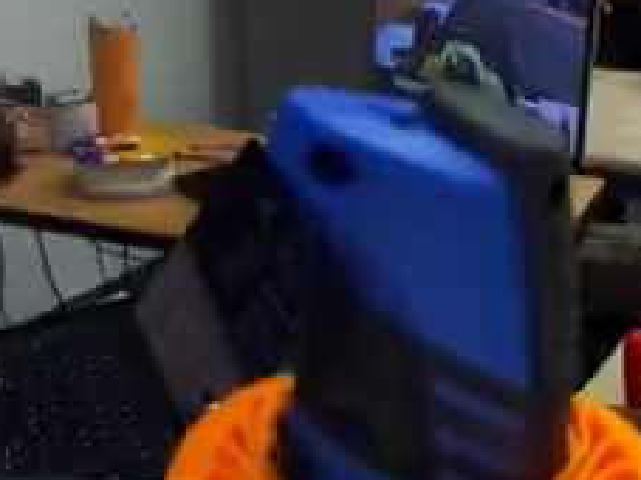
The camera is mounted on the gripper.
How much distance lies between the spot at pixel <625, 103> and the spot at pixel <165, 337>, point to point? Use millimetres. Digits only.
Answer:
1980
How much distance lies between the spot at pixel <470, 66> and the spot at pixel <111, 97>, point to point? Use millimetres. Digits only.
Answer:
782
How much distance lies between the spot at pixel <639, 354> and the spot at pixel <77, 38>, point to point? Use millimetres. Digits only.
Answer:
2368
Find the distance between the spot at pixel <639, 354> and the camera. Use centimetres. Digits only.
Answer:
116.6
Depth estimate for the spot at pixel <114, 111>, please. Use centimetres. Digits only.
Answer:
212.0
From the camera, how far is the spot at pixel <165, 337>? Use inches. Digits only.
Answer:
38.0
